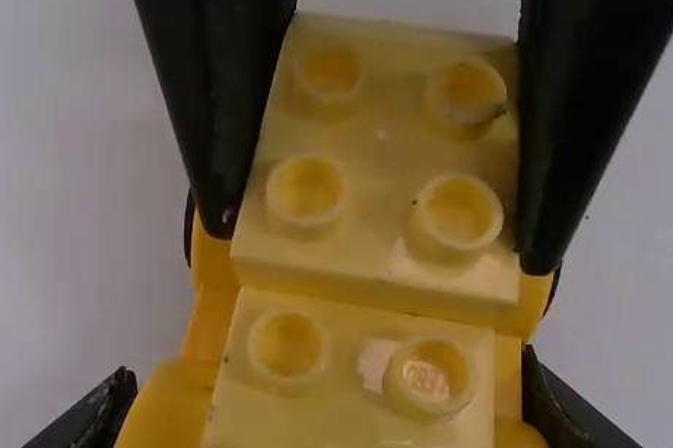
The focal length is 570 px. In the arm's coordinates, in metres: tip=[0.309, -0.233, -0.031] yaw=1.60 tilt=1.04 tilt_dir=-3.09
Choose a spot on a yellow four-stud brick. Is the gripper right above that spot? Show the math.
Yellow four-stud brick: at (381, 168)
Going straight down, the gripper lands at: (307, 402)
Error right in the image ~ 0.010 m
Error up in the image ~ 0.017 m
Image right, in the arm's axes = (cos(yaw), sin(yaw)) = (cos(1.60), sin(1.60)) = (-0.029, 1.000)
Image up, in the arm's axes = (-sin(yaw), cos(yaw)) = (-1.000, -0.029)
Move = error right * image right + error up * image up = 0.010 * (-0.029, 1.000) + 0.017 * (-1.000, -0.029) = (-0.017, 0.010) m
Target = tip + move = (0.309, -0.233) + (-0.017, 0.010) = (0.292, -0.223) m
Distance to move = sqrt((-0.017)**2 + 0.010**2) = 0.01972 m
Lined up (within 0.02 m)? 0.01972 < 0.02, so yes
